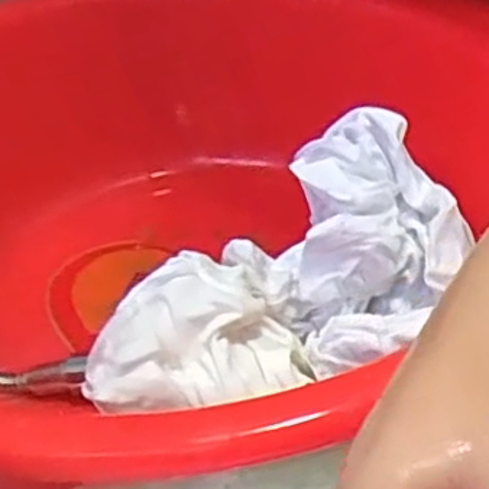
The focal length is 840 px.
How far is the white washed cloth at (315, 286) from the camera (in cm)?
46.3
